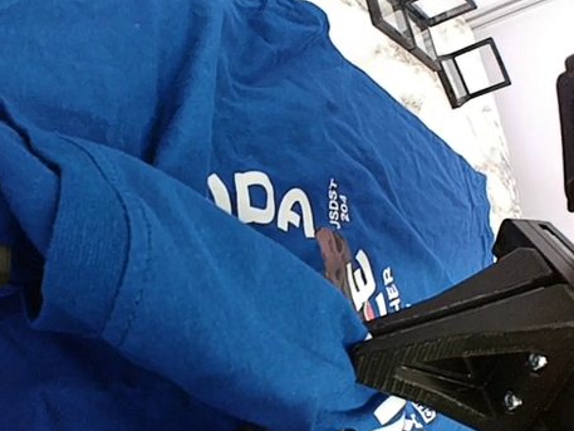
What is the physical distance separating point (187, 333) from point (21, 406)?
0.07 metres

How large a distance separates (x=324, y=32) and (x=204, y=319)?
0.785ft

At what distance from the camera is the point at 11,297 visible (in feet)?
0.37

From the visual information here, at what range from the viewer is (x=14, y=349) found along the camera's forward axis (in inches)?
4.37

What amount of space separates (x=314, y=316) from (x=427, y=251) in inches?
9.40

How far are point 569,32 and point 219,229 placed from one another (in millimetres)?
848

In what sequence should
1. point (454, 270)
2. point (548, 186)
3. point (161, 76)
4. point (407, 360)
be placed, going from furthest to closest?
1. point (548, 186)
2. point (454, 270)
3. point (161, 76)
4. point (407, 360)

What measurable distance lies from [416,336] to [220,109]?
0.14 m

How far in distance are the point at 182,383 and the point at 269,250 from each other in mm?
43

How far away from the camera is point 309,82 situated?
0.869 feet

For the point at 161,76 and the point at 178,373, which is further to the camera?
the point at 161,76

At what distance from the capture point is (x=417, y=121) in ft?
1.26

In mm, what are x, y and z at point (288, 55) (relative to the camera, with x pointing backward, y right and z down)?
(-250, 1, -99)

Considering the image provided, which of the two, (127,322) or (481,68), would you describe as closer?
(127,322)

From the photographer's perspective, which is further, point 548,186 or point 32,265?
point 548,186

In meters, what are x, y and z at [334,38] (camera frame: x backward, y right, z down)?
(-0.317, 0.038, -0.141)

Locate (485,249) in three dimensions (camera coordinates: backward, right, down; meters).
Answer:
(-0.451, 0.229, 0.038)

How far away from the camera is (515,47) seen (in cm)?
71.8

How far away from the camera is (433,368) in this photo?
0.472ft

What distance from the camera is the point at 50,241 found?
0.08m

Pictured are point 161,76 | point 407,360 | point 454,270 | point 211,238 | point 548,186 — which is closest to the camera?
point 211,238

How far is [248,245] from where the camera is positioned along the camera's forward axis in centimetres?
11.3

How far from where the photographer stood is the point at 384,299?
0.906 feet
